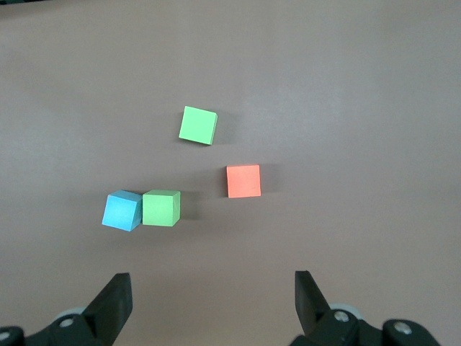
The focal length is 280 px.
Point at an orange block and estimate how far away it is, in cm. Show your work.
Location: (243, 180)
Opposite edges: (243, 165), (244, 197)
Apparent span = √((244 - 243)² + (197 - 165)²) = 32 px
True span ≈ 6.0 cm
Distance = focal length × true span / apparent span = 280 × 6.0 / 32 = 52.5 cm
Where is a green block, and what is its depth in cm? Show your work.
Location: (160, 203)
Opposite edges: (160, 225), (161, 190)
Apparent span = √((161 - 160)² + (225 - 190)²) = 35 px
True span ≈ 6.9 cm
Distance = focal length × true span / apparent span = 280 × 6.9 / 35 = 55.2 cm
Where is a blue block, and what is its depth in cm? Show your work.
Location: (124, 205)
Opposite edges: (119, 229), (128, 192)
Apparent span = √((128 - 119)² + (229 - 192)²) = 38 px
True span ≈ 7.7 cm
Distance = focal length × true span / apparent span = 280 × 7.7 / 38 = 56.7 cm
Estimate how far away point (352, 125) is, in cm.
56.9
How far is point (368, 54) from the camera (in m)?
0.55
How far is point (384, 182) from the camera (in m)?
0.58
